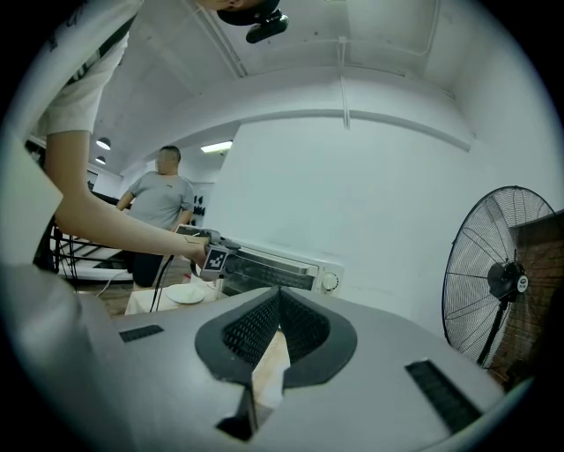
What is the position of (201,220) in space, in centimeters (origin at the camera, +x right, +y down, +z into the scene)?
(-224.0, -3.4, 333.7)

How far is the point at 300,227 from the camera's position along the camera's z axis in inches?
29.52

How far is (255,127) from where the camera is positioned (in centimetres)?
105.4

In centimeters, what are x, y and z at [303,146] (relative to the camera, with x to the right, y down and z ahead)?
(14.3, -52.0, 85.8)

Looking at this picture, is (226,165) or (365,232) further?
(226,165)

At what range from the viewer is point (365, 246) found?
629mm

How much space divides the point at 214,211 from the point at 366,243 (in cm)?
104.1

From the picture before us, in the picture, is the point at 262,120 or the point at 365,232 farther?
the point at 262,120

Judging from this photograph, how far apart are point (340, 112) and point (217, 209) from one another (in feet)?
3.980

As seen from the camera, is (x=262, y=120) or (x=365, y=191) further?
(x=262, y=120)

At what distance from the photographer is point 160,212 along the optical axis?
2.698 ft

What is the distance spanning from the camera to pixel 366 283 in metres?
0.588

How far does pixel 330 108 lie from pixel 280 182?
28.82 inches

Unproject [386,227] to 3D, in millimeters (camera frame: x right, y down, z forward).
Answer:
(556, 31, 614)

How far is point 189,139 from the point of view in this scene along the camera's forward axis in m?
1.458

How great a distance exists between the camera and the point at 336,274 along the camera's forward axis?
0.343m

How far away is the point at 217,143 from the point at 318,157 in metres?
2.842

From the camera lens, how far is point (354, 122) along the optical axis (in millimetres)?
790

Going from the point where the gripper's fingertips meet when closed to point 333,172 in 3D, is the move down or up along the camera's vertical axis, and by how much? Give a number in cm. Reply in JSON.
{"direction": "up", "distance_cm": 35.1}

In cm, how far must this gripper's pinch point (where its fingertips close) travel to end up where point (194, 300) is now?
46.3

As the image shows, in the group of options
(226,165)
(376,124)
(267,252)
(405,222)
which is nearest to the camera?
(267,252)

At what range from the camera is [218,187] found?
1.011 metres

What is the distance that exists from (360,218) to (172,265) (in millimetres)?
3197

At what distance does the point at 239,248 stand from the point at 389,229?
0.741 m

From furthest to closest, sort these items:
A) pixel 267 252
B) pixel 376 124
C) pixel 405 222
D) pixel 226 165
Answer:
pixel 226 165, pixel 376 124, pixel 405 222, pixel 267 252

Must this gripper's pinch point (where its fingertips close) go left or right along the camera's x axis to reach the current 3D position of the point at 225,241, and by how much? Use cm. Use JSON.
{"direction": "left", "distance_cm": 14.9}

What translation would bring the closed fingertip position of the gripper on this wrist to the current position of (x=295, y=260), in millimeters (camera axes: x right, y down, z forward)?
(44, 62, 273)
